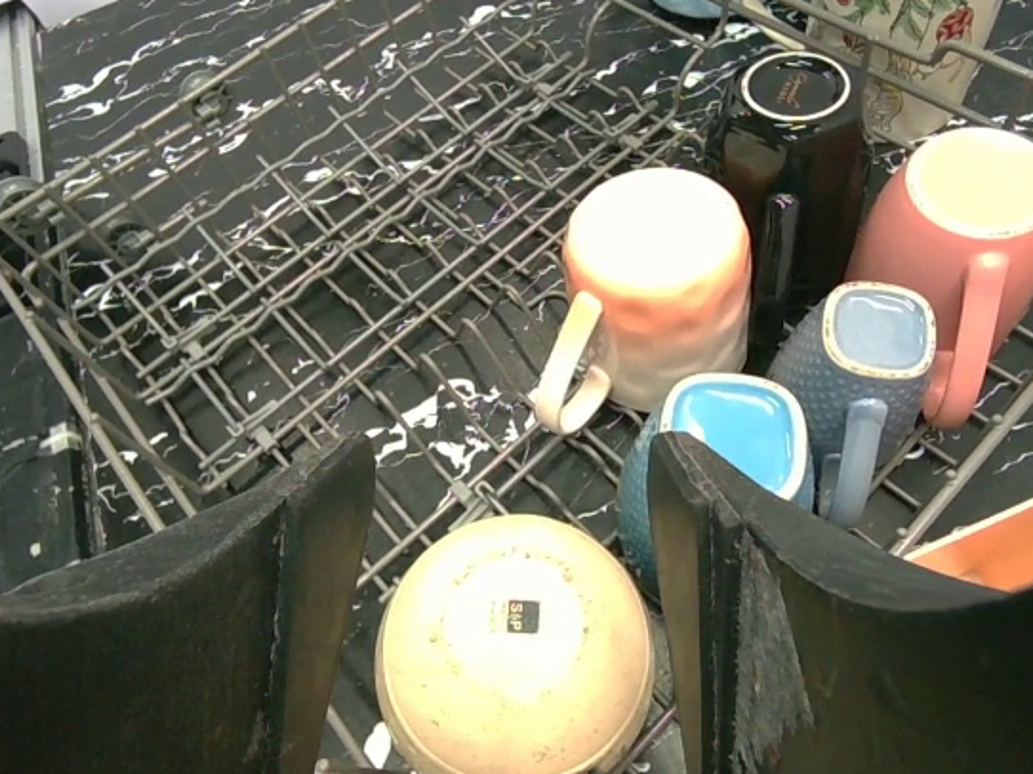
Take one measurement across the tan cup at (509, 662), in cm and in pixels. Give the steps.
True size ≈ 9.4 cm
Edge pixels: (376, 662), (652, 662)
Apparent size = 652 - 376 = 276 px
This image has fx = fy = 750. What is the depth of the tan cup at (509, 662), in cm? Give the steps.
Depth = focal length * true size / apparent size = 750 * 9.4 / 276 = 25.5 cm
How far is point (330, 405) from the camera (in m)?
0.423
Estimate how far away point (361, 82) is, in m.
0.576
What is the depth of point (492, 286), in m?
0.450
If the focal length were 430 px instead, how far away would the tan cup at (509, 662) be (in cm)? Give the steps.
Depth = focal length * true size / apparent size = 430 * 9.4 / 276 = 14.6 cm
